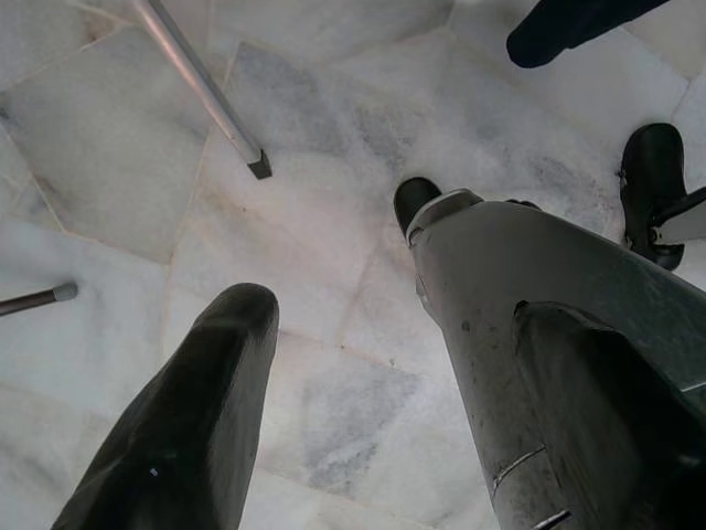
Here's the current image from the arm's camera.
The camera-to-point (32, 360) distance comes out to 72.8 centimeters.
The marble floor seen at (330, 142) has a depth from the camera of 61.6 centimeters.
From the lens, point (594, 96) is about 58.4 centimeters away.
